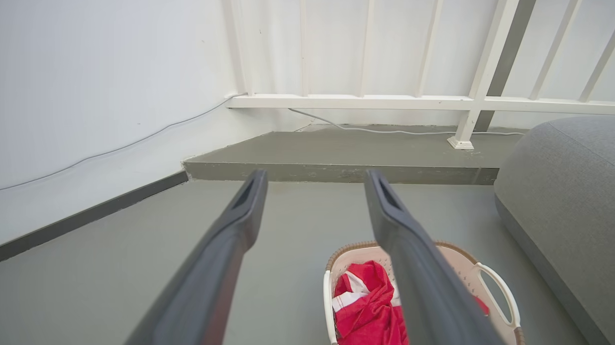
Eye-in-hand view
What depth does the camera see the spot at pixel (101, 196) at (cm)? 72.0
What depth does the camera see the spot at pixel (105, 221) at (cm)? 72.0
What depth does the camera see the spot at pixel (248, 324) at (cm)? 49.1
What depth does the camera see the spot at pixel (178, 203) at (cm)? 78.0
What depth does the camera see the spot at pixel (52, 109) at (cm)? 55.2
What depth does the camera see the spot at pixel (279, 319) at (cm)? 49.7
